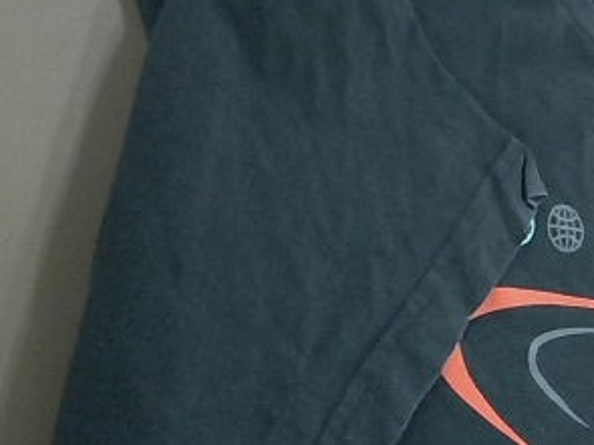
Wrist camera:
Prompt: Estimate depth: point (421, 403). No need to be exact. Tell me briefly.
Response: From where the picture was taken, point (421, 403) is about 28 cm away.

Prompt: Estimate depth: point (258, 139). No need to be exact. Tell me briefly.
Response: From where the picture was taken, point (258, 139) is about 26 cm away.

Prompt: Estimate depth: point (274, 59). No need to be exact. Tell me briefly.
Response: From where the picture was taken, point (274, 59) is about 27 cm away.

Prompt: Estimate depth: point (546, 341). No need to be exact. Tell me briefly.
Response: From where the picture was taken, point (546, 341) is about 31 cm away.

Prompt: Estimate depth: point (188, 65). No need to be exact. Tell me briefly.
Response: From where the picture was taken, point (188, 65) is about 25 cm away.

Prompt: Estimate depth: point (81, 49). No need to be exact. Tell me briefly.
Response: From where the picture was taken, point (81, 49) is about 26 cm away.

